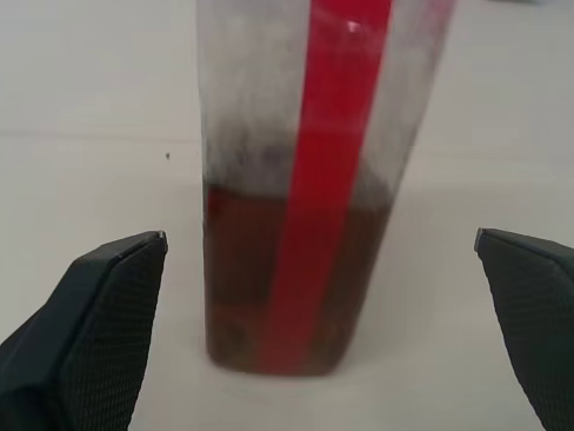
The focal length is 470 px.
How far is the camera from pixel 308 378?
0.136 meters

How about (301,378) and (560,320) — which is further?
(301,378)

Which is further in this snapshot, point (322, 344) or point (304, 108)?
point (322, 344)

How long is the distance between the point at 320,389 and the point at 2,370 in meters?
0.093

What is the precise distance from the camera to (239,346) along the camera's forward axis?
0.412 feet

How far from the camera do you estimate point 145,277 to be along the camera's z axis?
0.291 feet

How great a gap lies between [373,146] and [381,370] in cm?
7.3

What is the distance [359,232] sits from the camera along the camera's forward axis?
10.5 centimetres

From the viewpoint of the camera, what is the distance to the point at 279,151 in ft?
0.307

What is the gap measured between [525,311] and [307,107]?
54 mm

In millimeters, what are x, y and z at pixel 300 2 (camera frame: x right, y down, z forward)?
(2, -37, 79)

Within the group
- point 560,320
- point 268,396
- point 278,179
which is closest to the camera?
point 560,320

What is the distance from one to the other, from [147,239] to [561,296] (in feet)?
0.247

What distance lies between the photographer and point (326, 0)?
79 millimetres

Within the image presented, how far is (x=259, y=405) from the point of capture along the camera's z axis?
12.6 cm

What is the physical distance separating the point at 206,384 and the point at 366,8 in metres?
0.102

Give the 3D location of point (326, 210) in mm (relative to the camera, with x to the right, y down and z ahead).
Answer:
(9, -1, 100)

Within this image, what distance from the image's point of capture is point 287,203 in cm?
9.9

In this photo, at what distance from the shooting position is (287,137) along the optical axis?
0.302 ft

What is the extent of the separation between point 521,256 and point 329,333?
5.6 centimetres

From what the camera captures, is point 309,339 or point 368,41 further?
point 309,339

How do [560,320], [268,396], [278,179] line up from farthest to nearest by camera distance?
[268,396], [278,179], [560,320]

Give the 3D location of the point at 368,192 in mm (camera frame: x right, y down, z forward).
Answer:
(18, -5, 101)
